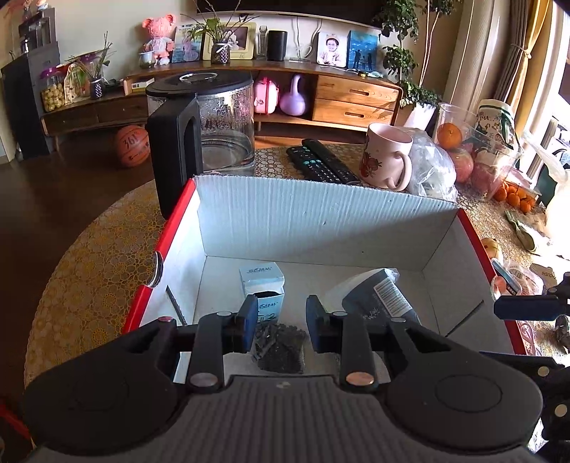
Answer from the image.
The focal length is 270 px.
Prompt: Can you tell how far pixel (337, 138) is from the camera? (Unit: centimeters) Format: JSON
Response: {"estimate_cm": 157.6}

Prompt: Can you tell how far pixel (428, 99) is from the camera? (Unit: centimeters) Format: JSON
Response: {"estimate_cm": 131.7}

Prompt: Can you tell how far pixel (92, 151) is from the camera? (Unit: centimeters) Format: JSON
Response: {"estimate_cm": 139.5}

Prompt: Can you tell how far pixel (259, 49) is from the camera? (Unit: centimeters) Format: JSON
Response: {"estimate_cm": 141.1}

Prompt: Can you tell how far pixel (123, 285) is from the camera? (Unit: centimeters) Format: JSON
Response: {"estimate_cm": 26.6}

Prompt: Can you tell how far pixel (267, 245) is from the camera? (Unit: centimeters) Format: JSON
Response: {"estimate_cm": 28.9}

